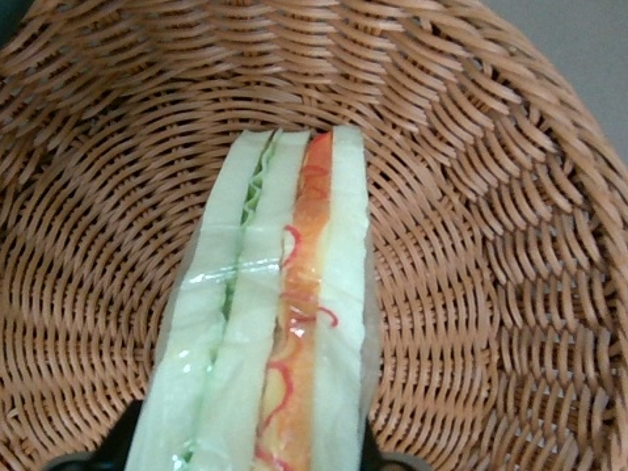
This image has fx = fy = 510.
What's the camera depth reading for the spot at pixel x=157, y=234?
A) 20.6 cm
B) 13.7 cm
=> A
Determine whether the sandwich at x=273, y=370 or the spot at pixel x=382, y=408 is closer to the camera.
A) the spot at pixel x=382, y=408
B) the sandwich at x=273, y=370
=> B
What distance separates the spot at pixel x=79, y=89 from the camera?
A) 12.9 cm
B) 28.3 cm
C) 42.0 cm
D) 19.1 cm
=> D
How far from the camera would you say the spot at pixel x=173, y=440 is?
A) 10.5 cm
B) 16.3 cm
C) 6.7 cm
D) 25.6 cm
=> A
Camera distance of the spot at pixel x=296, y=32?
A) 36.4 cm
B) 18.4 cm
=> B
